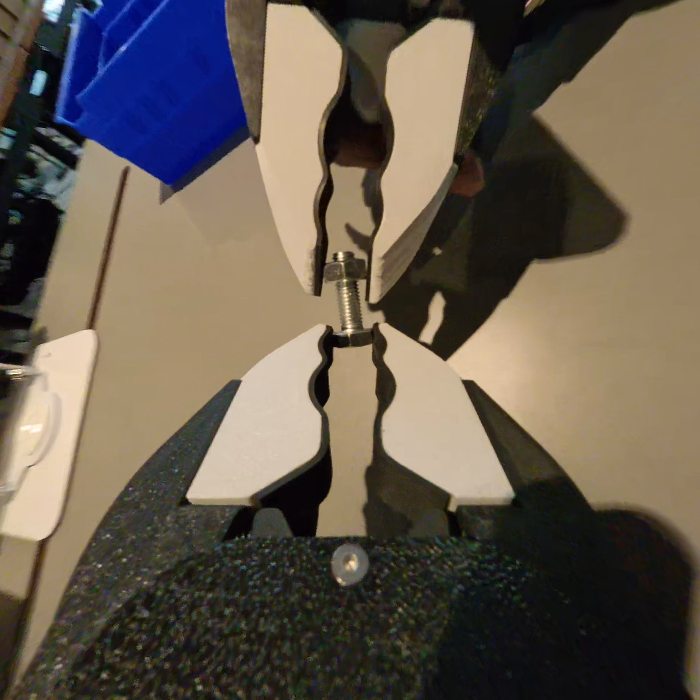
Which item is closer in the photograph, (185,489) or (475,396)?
(185,489)

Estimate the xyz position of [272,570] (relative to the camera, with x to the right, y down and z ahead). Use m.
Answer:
(-0.012, 0.035, 0.048)

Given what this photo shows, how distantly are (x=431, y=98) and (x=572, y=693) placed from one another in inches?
5.57

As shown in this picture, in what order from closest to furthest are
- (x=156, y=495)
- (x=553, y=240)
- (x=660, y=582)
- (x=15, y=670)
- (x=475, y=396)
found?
(x=156, y=495)
(x=475, y=396)
(x=660, y=582)
(x=553, y=240)
(x=15, y=670)

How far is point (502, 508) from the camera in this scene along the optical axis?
62 mm

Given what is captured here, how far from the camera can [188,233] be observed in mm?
339

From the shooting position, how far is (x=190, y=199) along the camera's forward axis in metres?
0.356

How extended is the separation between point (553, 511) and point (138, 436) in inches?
13.16

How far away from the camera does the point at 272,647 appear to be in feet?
0.134

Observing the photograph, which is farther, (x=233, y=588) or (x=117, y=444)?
(x=117, y=444)

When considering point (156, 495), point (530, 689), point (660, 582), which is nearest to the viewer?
point (530, 689)

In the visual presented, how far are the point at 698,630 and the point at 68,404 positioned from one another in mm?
511

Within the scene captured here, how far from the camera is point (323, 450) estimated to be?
7.3 cm

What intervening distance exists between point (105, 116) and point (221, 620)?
0.421 meters

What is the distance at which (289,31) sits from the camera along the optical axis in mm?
103

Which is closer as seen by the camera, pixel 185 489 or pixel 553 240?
pixel 185 489

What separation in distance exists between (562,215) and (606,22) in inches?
5.15

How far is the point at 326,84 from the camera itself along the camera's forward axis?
0.344 feet

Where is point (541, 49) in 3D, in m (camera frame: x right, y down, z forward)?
(0.125, -0.195, 0.204)

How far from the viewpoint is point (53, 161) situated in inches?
133.24

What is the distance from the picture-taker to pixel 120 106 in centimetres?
29.5

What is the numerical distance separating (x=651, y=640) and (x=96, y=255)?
61.0 centimetres

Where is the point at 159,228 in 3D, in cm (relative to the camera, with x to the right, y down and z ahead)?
(-22.4, -14.2, 37.0)
